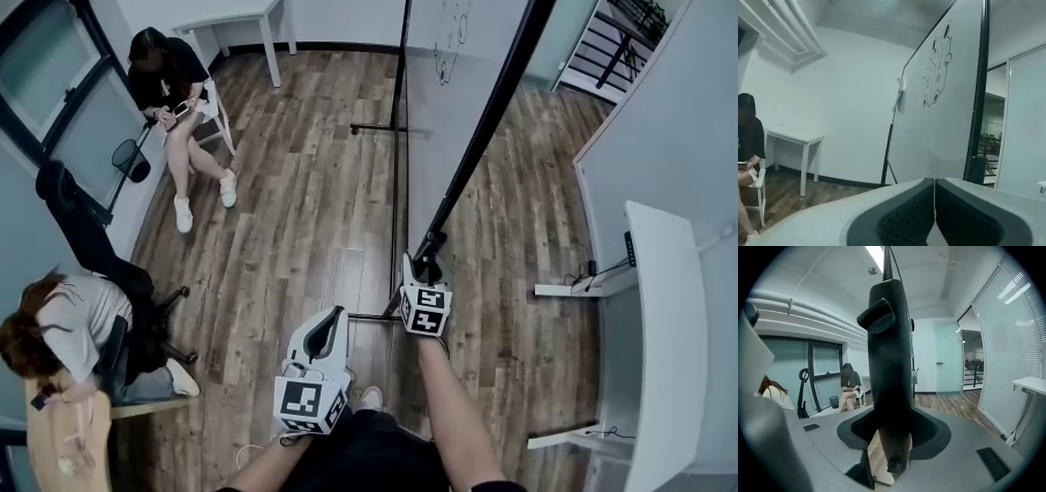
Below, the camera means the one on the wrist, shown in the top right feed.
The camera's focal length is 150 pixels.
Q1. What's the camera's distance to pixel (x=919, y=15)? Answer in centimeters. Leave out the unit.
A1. 263.3

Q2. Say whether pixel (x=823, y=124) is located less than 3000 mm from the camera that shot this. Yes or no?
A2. Yes

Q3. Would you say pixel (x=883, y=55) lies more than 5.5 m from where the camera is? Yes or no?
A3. No

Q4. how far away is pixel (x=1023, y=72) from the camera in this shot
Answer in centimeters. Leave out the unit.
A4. 148.2

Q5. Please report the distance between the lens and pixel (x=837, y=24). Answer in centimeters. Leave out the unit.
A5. 252.3

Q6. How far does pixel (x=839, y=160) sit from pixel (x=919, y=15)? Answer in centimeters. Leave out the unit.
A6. 311.9

